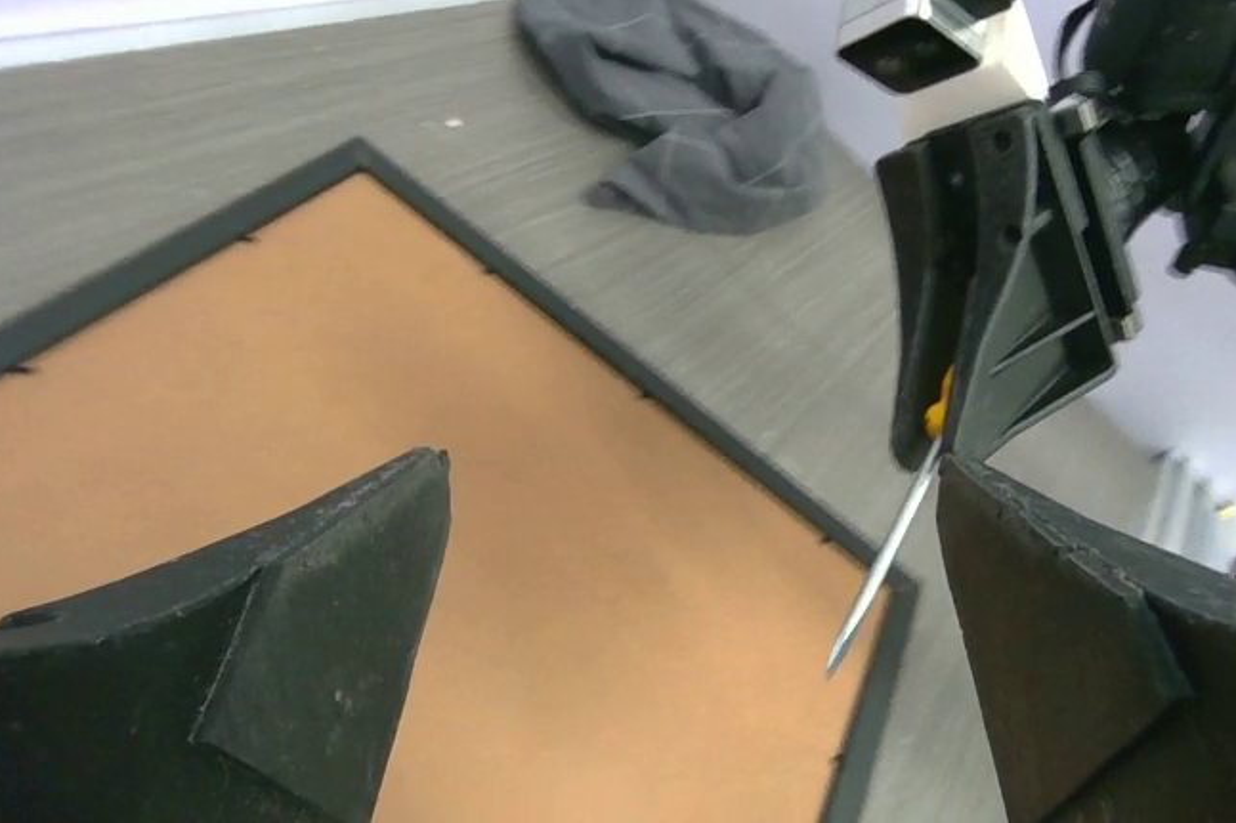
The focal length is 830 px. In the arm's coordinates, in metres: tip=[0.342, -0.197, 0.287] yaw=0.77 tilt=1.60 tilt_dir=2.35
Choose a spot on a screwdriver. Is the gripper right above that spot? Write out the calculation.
Screwdriver: pixel (938, 407)
Going straight down, the gripper lands at: (387, 799)
Gap right in the picture ≈ 0.119 m
Gap up in the picture ≈ 0.093 m
Picture right, in the arm's axes = (cos(yaw), sin(yaw)) = (cos(0.77), sin(0.77)) = (0.718, 0.696)
Picture up, in the arm's axes = (-sin(yaw), cos(yaw)) = (-0.696, 0.718)
Move = gap right × picture right + gap up × picture up = 0.119 × (0.718, 0.696) + 0.093 × (-0.696, 0.718) = (0.021, 0.150) m
Target = tip + move = (0.342, -0.197) + (0.021, 0.150) = (0.363, -0.047) m
Length of the move = √(0.021² + 0.150²) = 0.151 m
Lined up (within 0.02 m)? 0.151 ≥ 0.02, so no
